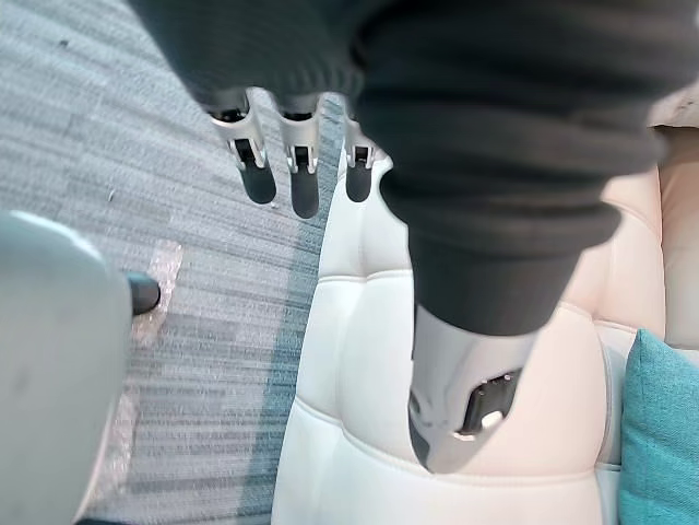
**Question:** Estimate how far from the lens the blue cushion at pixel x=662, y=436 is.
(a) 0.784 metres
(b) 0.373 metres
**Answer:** (b)

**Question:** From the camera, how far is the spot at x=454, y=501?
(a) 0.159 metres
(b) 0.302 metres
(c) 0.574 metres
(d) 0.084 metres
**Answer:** (b)

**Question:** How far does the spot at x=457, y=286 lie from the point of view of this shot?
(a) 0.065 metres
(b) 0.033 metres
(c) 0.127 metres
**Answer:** (a)

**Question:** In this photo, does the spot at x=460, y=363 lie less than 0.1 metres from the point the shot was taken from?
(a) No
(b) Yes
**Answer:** (b)

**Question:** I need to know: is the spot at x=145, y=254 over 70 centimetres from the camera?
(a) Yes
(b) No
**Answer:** (b)

